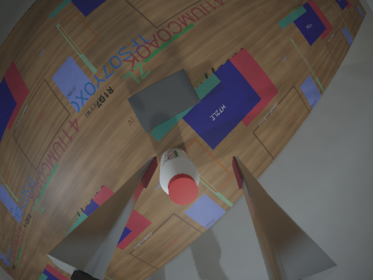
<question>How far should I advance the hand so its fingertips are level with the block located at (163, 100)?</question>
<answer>0.084 meters from the fingertips.</answer>
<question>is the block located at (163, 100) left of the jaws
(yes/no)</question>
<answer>yes</answer>
